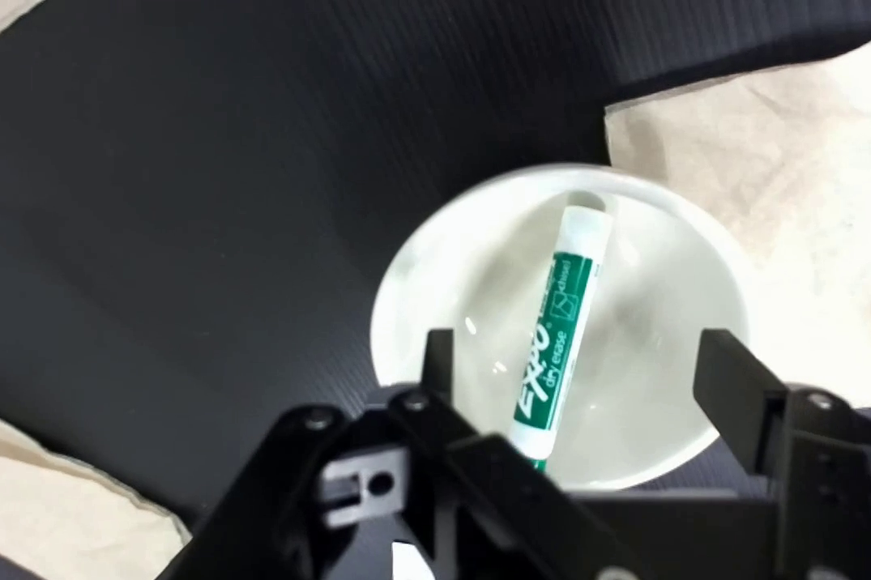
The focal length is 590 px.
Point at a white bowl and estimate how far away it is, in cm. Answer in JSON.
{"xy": [655, 339], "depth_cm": 23.7}
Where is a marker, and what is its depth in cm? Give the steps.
Position in the image: (561, 331)
Edge pixels: (535, 331), (580, 343)
Size in the image = sqrt((580 - 535)**2 + (343 - 331)**2) = 47 px
True size ~ 1.5 cm
Distance = focal length * true size / size in the image = 590 * 1.5 / 47 = 18.8 cm
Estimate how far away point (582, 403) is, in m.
0.249
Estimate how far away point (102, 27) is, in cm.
21.2
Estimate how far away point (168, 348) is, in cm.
28.3
